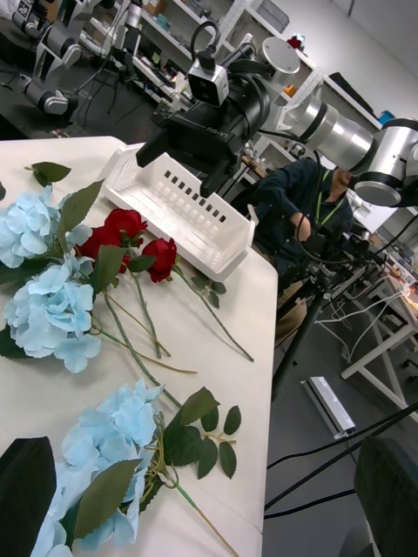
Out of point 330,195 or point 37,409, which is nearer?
point 37,409

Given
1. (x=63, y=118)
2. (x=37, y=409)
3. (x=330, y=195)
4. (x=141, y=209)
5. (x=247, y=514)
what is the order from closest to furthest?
(x=37, y=409), (x=247, y=514), (x=141, y=209), (x=330, y=195), (x=63, y=118)

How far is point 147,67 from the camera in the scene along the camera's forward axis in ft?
10.340

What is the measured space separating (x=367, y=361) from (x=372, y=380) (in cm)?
28.6

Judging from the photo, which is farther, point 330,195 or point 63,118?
point 63,118

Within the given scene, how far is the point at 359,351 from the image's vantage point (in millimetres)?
3416

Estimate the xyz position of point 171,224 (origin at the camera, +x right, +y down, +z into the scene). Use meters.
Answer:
(-0.092, -0.144, 0.902)

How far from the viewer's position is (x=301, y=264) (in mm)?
1248

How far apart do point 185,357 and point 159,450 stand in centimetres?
22.7

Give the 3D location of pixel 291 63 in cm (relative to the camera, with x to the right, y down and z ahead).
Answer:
(11.9, -30.4, 47.8)

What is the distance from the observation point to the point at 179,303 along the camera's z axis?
0.678m

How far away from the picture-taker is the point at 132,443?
0.961 ft

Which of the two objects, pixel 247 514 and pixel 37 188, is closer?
pixel 247 514

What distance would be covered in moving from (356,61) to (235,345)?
5694mm

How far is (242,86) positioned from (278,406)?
1.902 m

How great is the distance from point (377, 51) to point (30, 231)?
235.39 inches

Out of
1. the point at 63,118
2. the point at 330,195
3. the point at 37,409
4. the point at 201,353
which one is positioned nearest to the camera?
the point at 37,409

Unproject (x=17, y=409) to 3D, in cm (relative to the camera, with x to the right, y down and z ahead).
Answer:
(-19.4, 13.5, 34.7)

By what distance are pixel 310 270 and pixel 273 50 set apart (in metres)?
0.884

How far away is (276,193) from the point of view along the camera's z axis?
1729 mm

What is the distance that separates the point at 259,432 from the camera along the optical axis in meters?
0.552

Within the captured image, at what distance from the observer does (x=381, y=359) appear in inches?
139.84

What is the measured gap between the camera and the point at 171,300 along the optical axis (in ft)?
2.189
